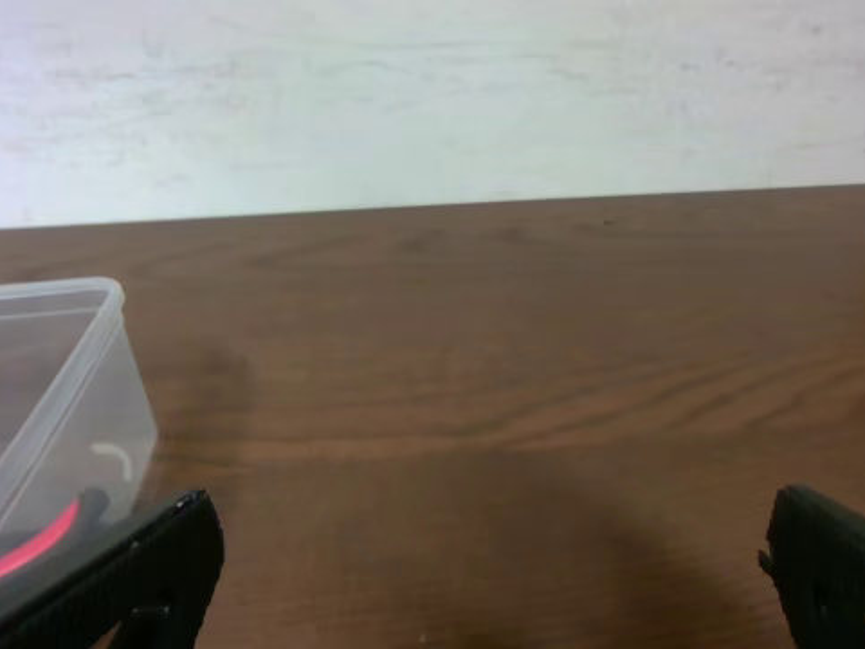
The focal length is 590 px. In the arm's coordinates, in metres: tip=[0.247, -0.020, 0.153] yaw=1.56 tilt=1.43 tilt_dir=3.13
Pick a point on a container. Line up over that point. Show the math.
Container: pixel (53, 399)
Spot straight below the gripper: below the picture
Offset right in the picture ≈ -0.168 m
Offset up in the picture ≈ 0.110 m
Picture right, in the arm's axes = (cos(yaw), sin(yaw)) = (cos(1.56), sin(1.56)) = (0.011, 1.000)
Picture up, in the arm's axes = (-sin(yaw), cos(yaw)) = (-1.000, 0.011)
Move = offset right × picture right + offset up × picture up = -0.168 × (0.011, 1.000) + 0.110 × (-1.000, 0.011) = (-0.112, -0.167) m
Target = tip + move = (0.247, -0.020) + (-0.112, -0.167) = (0.135, -0.187) m
Distance to move = √((-0.112)² + (-0.167)²) = 0.201 m
Already lined up (within 0.02 m)? 0.201 ≥ 0.02, so no
